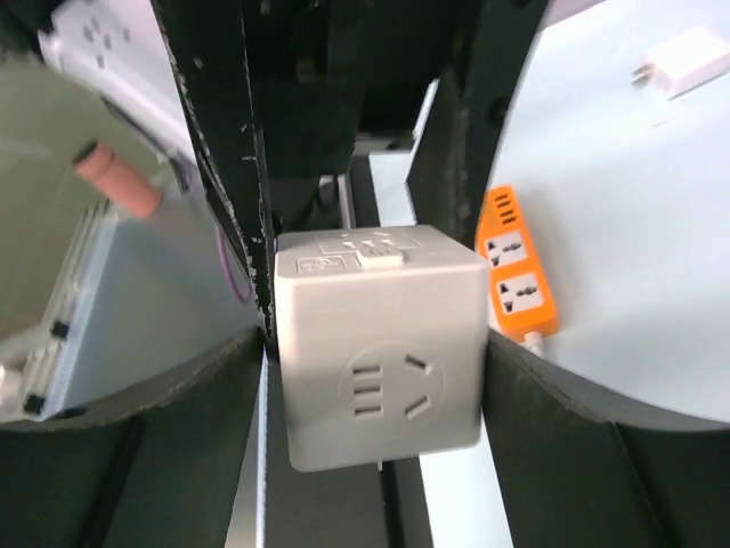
Q1. How wide does the white power strip @ <381, 307> measure? Tell me briefly.
A1. I'd put it at 0.058 m.

Q2. Guess how far the white power strip @ <381, 307> is from the lens. Tell me briefly.
A2. I'd estimate 0.120 m.

